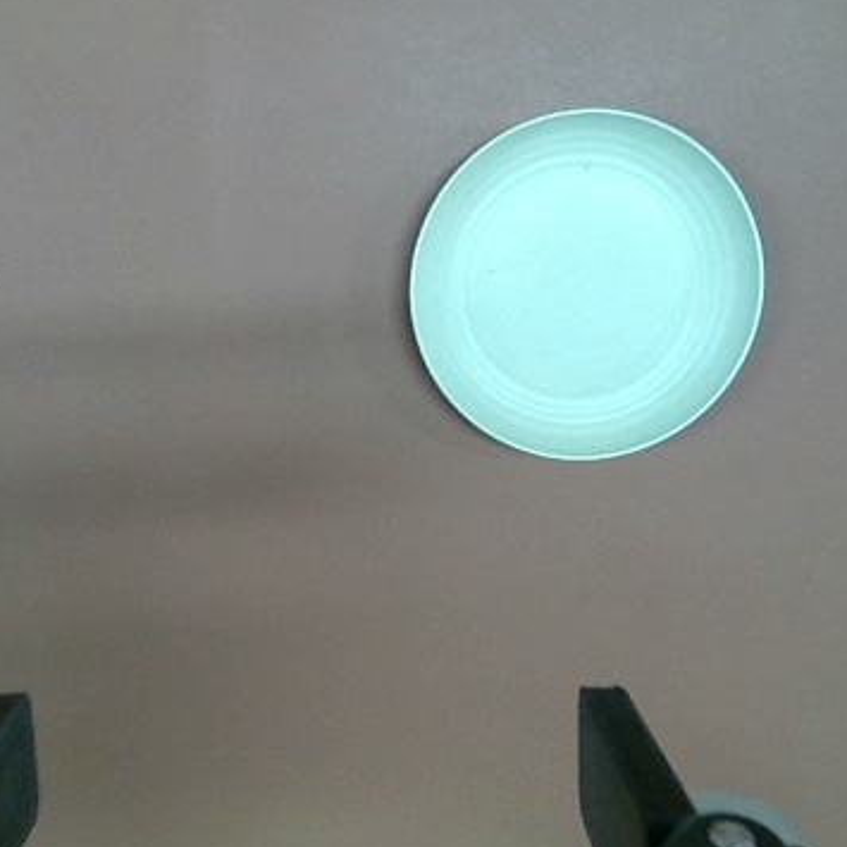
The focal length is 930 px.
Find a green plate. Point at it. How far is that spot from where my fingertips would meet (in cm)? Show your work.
Where the fingertips would meet: at (307, 704), depth: about 16.4 cm
Green plate: at (588, 268), depth: about 59.8 cm
Ahead = object depth - fingertip depth = 59.8 - 16.4 = 43.4 cm
Right of the fingertips: about 15.3 cm
Down from the fingertips: about -12.5 cm
Straight-line distance = sqrt(ahead^2 + right^2 + down^2) = sqrt(43.4^2 + 15.3^2 + (-12.5)^2) = 47.7 cm
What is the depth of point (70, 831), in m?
0.699
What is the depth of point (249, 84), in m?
0.595
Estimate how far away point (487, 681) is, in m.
0.661
